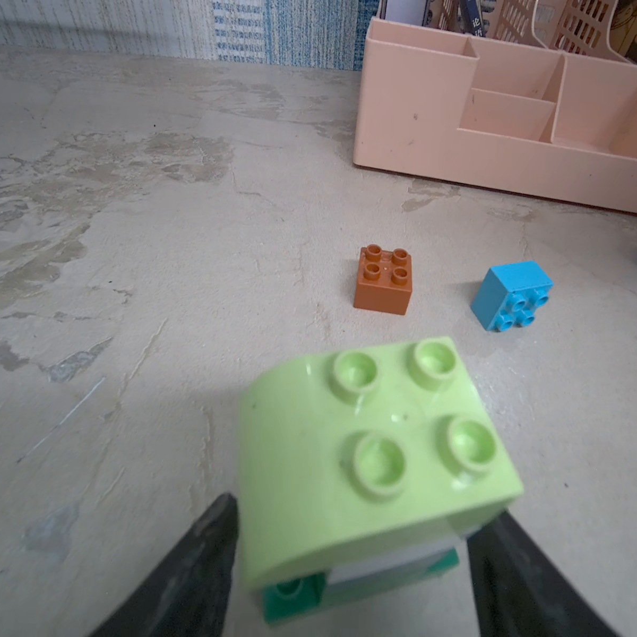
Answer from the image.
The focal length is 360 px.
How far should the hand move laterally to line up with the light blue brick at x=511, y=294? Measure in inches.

3 inches right

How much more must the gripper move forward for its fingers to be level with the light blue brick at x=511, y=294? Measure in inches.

4 inches

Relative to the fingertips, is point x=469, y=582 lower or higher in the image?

lower

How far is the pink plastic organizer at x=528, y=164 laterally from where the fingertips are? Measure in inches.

5 inches right

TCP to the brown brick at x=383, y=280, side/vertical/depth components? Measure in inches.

1 inch right, 1 inch up and 5 inches forward

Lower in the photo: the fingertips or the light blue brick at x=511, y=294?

the fingertips

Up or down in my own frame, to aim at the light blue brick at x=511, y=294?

up

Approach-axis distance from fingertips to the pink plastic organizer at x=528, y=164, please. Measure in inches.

10 inches

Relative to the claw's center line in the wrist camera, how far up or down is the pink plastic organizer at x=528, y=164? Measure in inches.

2 inches up

